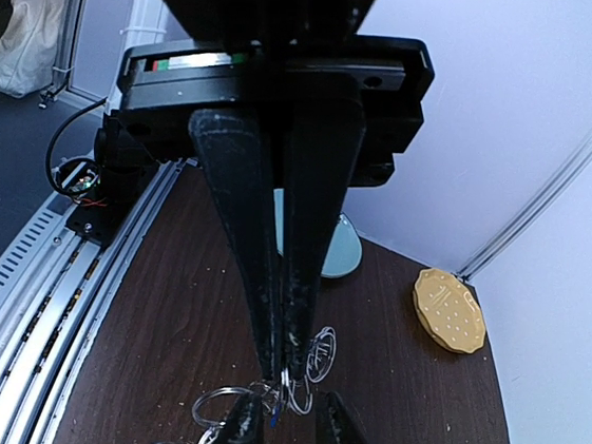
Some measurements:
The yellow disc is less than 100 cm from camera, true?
yes
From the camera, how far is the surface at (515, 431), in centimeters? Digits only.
50.2
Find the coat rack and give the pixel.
no coat rack visible
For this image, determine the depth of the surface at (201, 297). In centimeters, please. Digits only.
44.9
